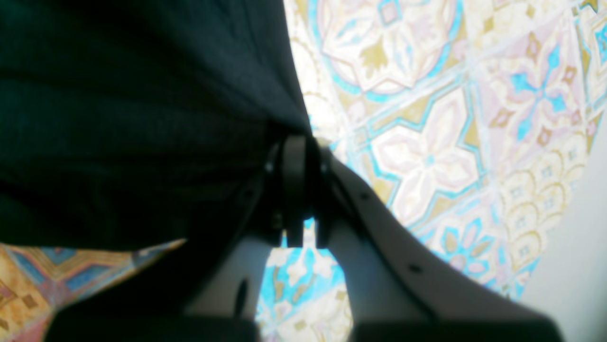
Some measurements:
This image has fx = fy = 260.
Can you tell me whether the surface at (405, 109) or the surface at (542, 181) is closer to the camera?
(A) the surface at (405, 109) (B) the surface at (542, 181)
(A)

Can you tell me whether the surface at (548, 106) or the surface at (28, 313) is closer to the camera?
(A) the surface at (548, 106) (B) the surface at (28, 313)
(B)

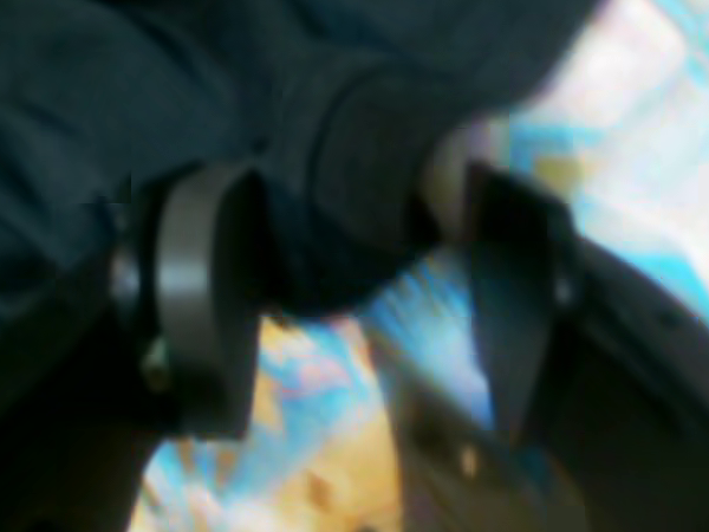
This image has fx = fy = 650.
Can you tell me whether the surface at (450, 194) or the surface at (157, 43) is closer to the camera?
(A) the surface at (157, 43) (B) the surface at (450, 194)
(B)

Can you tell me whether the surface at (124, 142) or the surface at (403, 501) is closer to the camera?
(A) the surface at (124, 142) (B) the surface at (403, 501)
(B)

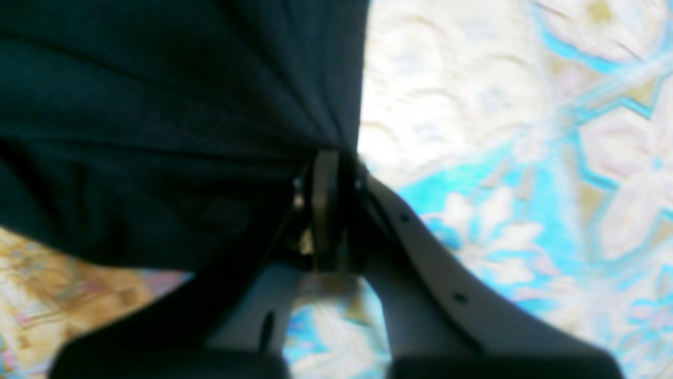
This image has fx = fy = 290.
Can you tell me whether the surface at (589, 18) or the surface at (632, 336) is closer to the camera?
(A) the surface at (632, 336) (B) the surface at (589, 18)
(B)

